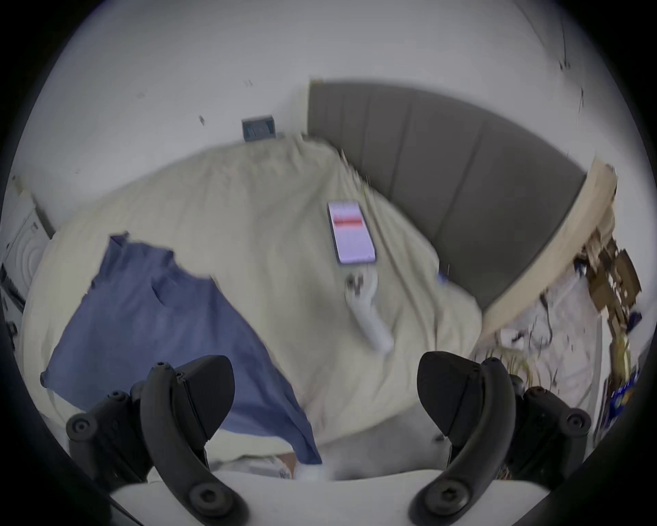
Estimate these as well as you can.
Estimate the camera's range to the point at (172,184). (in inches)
Roughly 21.4 inches.
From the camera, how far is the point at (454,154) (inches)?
Roughly 9.7 inches.
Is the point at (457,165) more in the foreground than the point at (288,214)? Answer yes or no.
Yes.
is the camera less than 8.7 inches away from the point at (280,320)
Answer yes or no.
No.
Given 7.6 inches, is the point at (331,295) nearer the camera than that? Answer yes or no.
No.
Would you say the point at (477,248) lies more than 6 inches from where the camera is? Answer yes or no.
Yes.
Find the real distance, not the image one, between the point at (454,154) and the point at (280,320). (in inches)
Roughly 15.5 inches.
